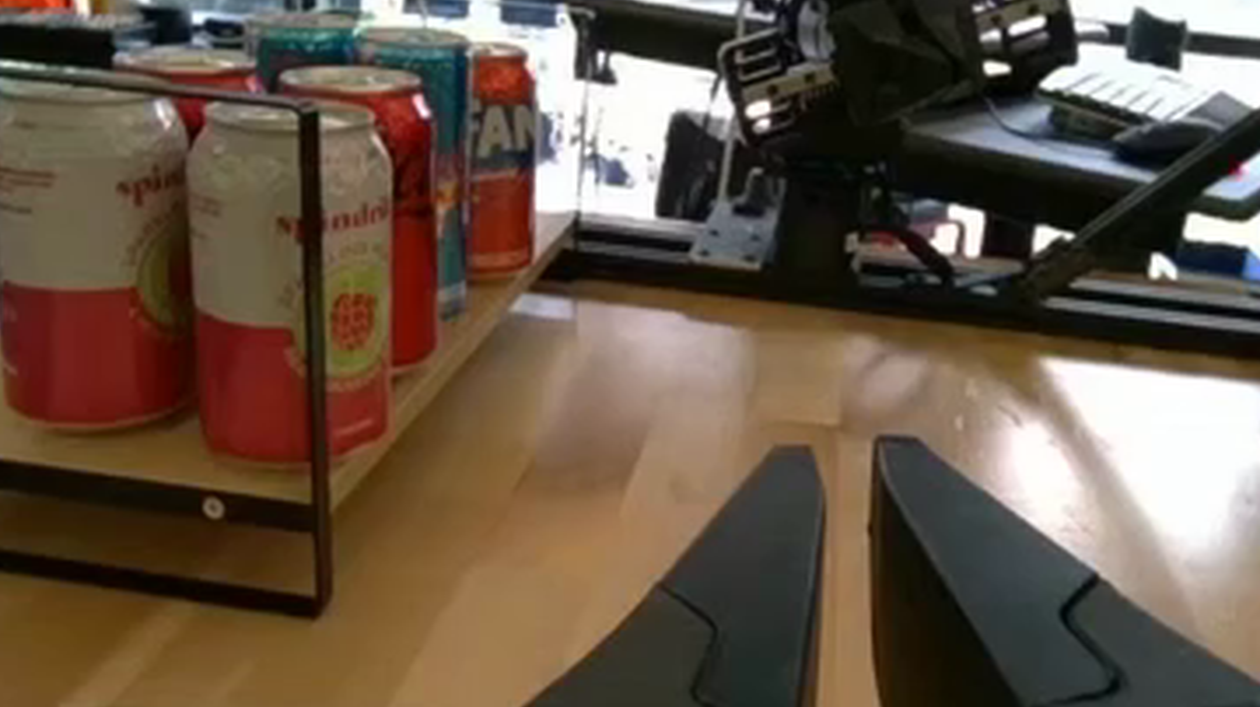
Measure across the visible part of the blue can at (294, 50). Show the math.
Physical size ≈ 3.9 cm
Opposite edges: (250, 50), (351, 50)
Apparent size = 351 - 250 = 101 px
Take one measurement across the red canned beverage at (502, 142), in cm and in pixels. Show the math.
Physical size ≈ 11.9 cm
Opposite edges: (502, 47), (502, 274)
Apparent size = 274 - 47 = 227 px
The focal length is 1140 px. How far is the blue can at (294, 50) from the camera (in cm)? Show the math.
Depth = focal length * physical size / apparent size = 1140 * 3.9 / 101 = 44.0 cm
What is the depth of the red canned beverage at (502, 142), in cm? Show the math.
Depth = focal length * physical size / apparent size = 1140 * 11.9 / 227 = 59.8 cm
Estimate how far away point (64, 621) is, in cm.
37.8
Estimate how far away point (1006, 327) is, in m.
0.756
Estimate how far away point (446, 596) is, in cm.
41.3
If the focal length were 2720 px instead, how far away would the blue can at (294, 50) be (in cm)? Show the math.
Depth = focal length * physical size / apparent size = 2720 * 3.9 / 101 = 105.0 cm
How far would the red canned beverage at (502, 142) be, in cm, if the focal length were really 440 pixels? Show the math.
Depth = focal length * physical size / apparent size = 440 * 11.9 / 227 = 23.1 cm
